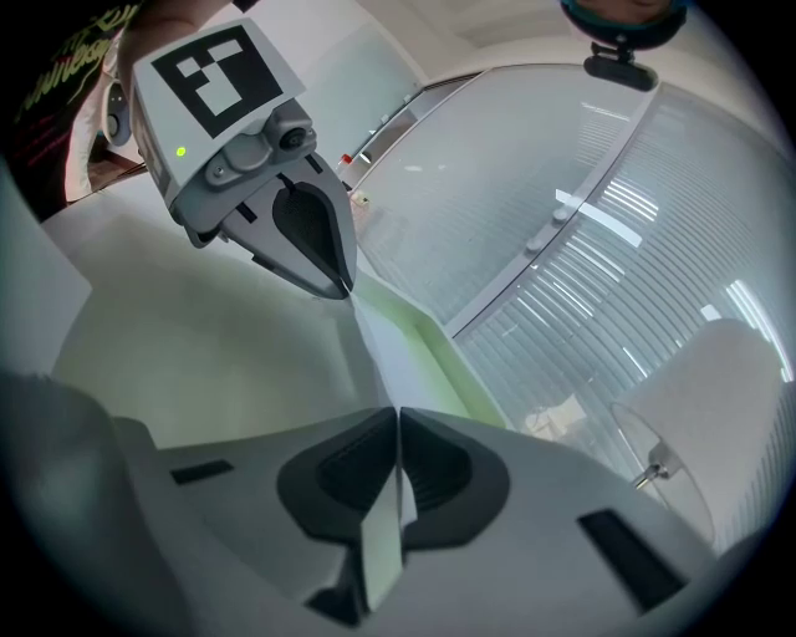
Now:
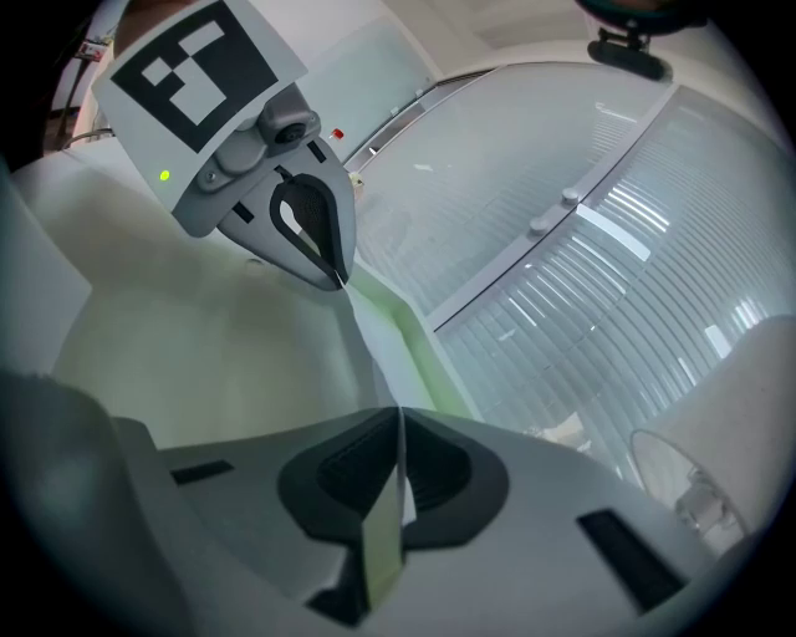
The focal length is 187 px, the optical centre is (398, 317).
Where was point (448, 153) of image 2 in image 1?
[444, 166]
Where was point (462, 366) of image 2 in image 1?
[478, 361]
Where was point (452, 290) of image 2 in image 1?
[463, 298]
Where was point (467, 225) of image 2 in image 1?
[470, 239]
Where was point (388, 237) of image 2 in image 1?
[398, 250]
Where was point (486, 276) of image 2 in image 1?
[492, 287]
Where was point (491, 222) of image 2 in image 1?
[492, 236]
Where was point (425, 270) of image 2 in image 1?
[438, 281]
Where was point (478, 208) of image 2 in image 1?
[478, 222]
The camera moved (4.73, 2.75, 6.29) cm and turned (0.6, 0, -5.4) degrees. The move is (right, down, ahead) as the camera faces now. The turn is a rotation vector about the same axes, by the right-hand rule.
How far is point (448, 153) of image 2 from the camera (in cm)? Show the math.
Match in image 1: (444, 166)
Lens distortion: too large to triangulate
Depth by eye ≈ 48.8 cm
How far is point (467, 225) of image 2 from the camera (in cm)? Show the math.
Match in image 1: (470, 239)
Lens distortion: too large to triangulate
Depth by eye ≈ 37.1 cm
